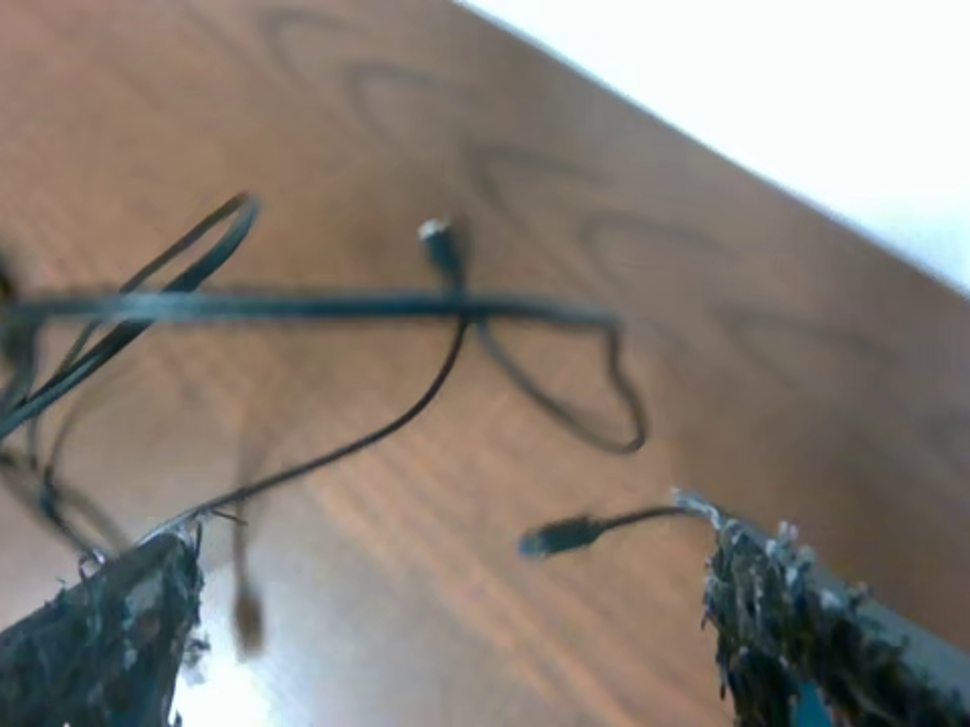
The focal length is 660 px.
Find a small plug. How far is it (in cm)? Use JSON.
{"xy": [570, 534], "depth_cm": 36.9}
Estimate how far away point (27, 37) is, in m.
0.496
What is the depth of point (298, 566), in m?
0.368
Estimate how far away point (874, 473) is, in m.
0.377
